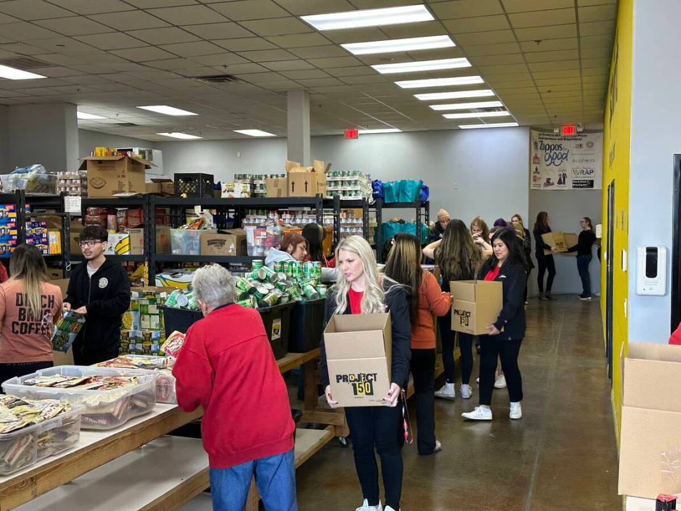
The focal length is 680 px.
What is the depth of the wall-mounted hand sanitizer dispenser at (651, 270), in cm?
380.9
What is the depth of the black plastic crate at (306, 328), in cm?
425.8
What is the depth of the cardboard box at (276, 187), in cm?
724.2
